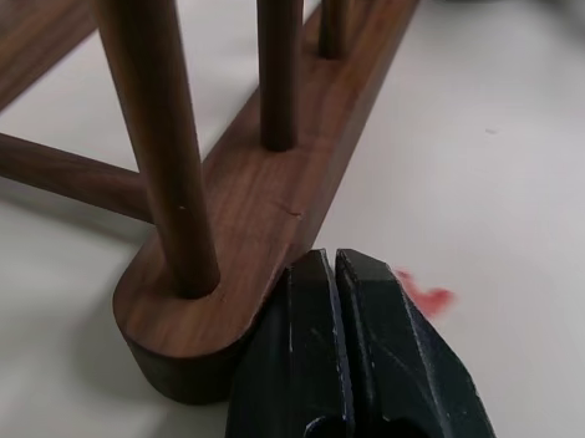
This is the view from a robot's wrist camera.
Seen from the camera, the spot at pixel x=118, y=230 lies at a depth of 0.11 m.
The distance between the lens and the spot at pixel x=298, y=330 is 0.07 m.
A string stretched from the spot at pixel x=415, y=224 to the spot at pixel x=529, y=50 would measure 0.10 m.
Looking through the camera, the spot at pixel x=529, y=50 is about 0.17 m away.
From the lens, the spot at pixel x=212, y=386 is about 0.08 m away.
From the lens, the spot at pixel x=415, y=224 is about 0.12 m away.
